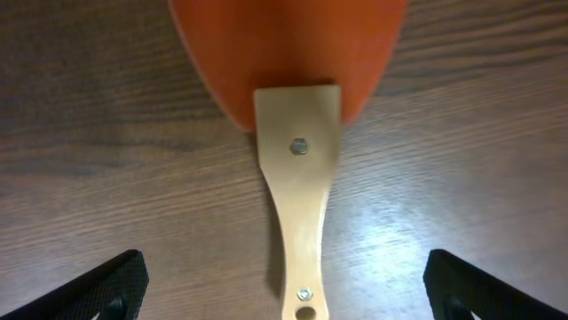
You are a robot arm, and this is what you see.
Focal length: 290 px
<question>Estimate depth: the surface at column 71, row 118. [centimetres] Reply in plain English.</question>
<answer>Maybe 12.9 centimetres.</answer>
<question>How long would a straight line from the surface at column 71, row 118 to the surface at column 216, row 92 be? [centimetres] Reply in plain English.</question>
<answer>roughly 6.9 centimetres</answer>
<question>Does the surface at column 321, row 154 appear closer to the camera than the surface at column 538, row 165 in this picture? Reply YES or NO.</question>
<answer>YES</answer>
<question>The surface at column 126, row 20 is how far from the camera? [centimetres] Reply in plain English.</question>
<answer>Its depth is about 11.9 centimetres.</answer>
